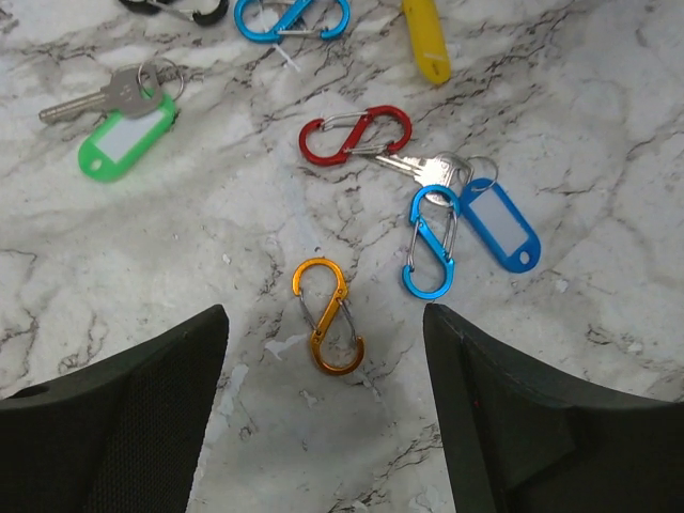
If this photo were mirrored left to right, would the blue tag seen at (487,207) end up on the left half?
yes
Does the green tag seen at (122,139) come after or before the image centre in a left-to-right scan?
before
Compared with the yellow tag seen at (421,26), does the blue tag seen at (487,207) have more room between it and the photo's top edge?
yes
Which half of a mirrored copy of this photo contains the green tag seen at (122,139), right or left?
right
